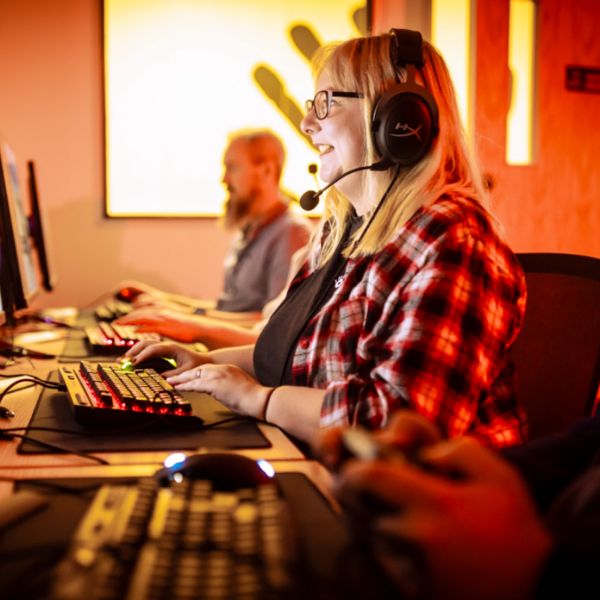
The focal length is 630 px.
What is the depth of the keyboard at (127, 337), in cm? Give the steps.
Endpoints: (86, 337), (160, 337)
Actual span ≈ 18.3 cm
Apparent span = 160 − 86 = 74 px
Distance from the camera = focal length × actual span ÷ apparent span = 630 × 18.3 ÷ 74 = 155.8 cm
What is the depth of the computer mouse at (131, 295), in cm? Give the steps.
Endpoints: (116, 292), (143, 292)
Actual span ≈ 10.0 cm
Apparent span = 143 − 116 = 27 px
Distance from the camera = focal length × actual span ÷ apparent span = 630 × 10.0 ÷ 27 = 233.3 cm
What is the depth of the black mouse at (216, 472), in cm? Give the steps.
Endpoints: (155, 473), (274, 473)
Actual span ≈ 11.8 cm
Apparent span = 274 − 155 = 119 px
Distance from the camera = focal length × actual span ÷ apparent span = 630 × 11.8 ÷ 119 = 62.5 cm
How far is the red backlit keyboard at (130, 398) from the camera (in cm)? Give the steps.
Endpoints: (59, 366), (202, 423)
Actual span ≈ 22.1 cm
Apparent span = √((202 − 59)² + (423 − 366)²) = 154 px
Distance from the camera = focal length × actual span ÷ apparent span = 630 × 22.1 ÷ 154 = 90.4 cm
